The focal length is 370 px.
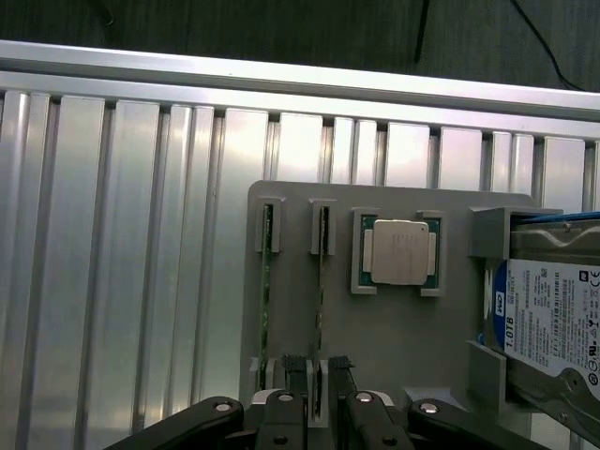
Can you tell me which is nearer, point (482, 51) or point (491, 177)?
point (491, 177)

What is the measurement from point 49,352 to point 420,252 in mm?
266

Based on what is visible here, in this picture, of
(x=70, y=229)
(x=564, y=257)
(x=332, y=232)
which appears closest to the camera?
(x=564, y=257)

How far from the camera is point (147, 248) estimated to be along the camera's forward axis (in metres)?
0.262

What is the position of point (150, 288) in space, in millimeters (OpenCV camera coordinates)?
(-106, 42, 262)

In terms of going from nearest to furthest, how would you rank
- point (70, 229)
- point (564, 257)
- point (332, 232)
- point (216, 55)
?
point (564, 257)
point (332, 232)
point (70, 229)
point (216, 55)

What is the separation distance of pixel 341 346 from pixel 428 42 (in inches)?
47.17

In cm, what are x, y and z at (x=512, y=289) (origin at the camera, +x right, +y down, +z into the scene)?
(13.1, 3.7, 22.4)

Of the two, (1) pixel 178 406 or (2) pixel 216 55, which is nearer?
(1) pixel 178 406

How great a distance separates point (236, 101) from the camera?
26.9 centimetres

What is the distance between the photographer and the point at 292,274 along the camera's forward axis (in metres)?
0.258

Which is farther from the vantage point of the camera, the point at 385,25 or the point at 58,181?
the point at 385,25

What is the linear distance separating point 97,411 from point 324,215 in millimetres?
209

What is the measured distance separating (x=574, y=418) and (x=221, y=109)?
0.276m

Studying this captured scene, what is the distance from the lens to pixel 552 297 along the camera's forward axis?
7.51 inches

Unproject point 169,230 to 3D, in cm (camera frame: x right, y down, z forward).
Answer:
(-9.3, 0.1, 26.3)

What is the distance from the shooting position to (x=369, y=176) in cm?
27.0

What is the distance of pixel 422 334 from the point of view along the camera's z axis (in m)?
0.259

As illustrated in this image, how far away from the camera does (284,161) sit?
267mm

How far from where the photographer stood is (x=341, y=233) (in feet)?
0.848

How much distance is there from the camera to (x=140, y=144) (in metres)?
0.264

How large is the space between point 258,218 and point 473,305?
16.4 centimetres

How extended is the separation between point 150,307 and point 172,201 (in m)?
0.077
